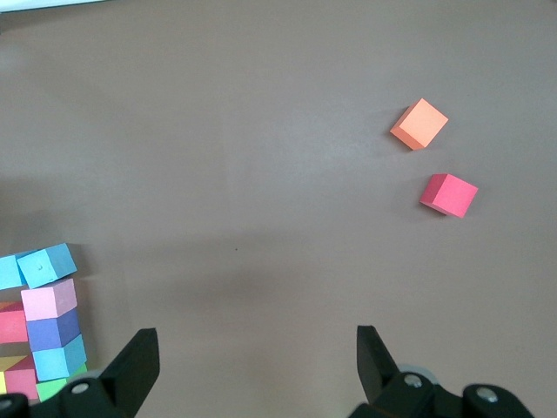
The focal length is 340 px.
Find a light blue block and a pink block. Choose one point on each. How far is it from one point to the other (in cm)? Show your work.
Light blue block: pixel (45, 266), depth ≈ 61.7 cm
Pink block: pixel (449, 195), depth ≈ 59.7 cm
Difference in the image plane ≈ 74.7 cm
Depth difference = 61.7 - 59.7 = 2.0 cm
Distance = sqrt(difference in the image plane^2 + depth difference^2) = sqrt(74.7^2 + 2.0^2) = 74.7 cm
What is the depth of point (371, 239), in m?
0.67
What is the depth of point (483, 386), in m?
0.10
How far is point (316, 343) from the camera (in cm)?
68.6
